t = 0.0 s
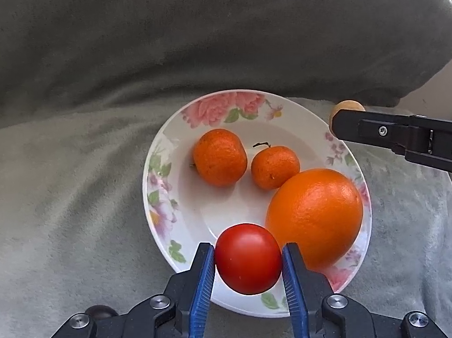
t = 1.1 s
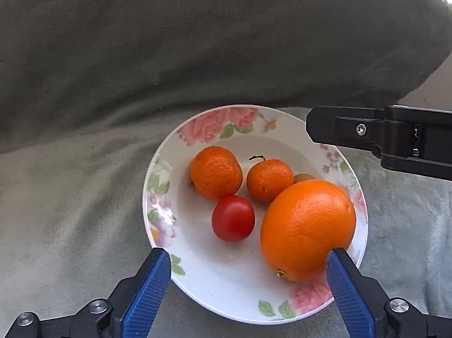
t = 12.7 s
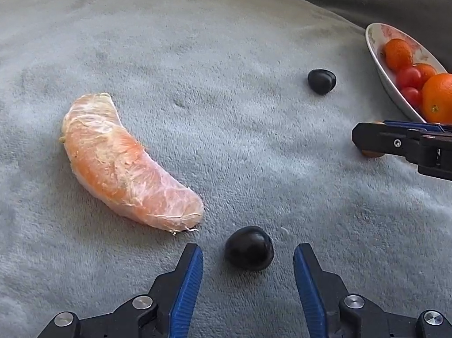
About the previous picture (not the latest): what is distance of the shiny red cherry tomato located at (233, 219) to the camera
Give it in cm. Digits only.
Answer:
19
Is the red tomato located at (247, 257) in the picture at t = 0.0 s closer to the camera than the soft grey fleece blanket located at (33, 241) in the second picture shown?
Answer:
Yes.
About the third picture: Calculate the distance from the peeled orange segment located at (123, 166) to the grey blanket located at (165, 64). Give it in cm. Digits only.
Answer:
10
